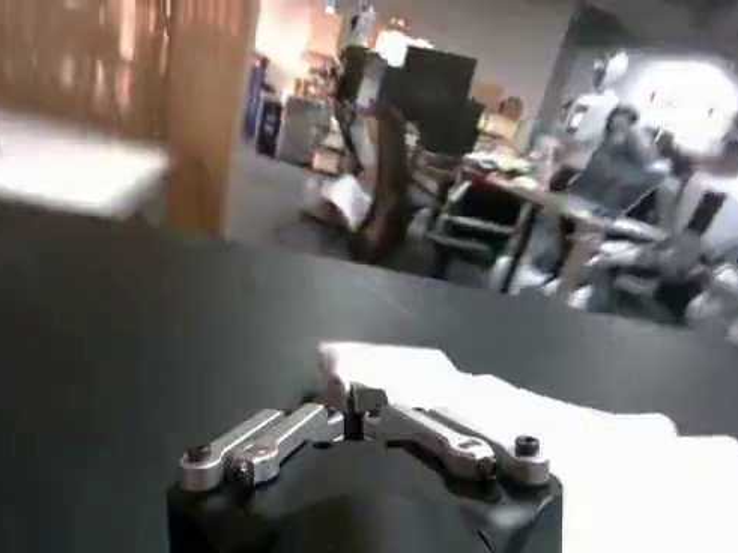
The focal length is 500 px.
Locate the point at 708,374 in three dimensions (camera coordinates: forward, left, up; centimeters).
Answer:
(55.3, -35.5, -10.4)

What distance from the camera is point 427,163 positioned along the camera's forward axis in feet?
8.850

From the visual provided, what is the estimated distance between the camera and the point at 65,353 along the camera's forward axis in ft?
0.974

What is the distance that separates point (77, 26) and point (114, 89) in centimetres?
15.8

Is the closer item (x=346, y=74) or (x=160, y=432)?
(x=160, y=432)

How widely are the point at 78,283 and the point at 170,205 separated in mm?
789

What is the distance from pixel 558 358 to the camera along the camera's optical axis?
0.491m

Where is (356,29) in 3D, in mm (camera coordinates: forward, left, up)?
(4536, 119, 2262)

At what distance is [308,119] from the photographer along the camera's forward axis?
581.7 cm

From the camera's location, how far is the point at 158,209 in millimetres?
1116

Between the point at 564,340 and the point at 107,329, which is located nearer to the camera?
the point at 107,329

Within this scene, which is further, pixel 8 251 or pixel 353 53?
pixel 353 53

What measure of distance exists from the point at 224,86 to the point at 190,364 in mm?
805

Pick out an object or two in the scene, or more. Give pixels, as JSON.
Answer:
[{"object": "T-shirt", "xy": [553, 435]}]

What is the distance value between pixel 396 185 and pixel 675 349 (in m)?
1.211

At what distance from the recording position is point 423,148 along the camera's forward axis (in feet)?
8.782

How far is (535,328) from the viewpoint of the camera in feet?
1.815

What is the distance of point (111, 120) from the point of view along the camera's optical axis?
118.5 centimetres
